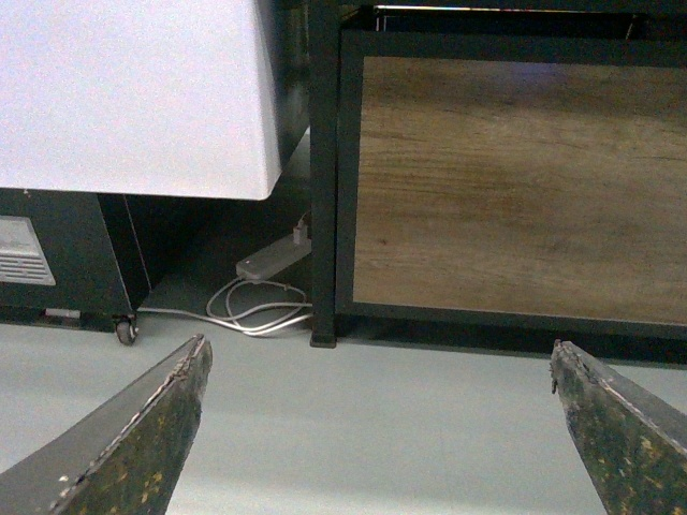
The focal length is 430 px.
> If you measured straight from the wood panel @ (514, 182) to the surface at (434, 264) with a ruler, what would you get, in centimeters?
17.7 cm
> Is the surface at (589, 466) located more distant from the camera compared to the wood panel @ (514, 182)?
No
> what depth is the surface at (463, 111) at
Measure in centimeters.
56.6 cm
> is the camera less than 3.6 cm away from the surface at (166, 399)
No
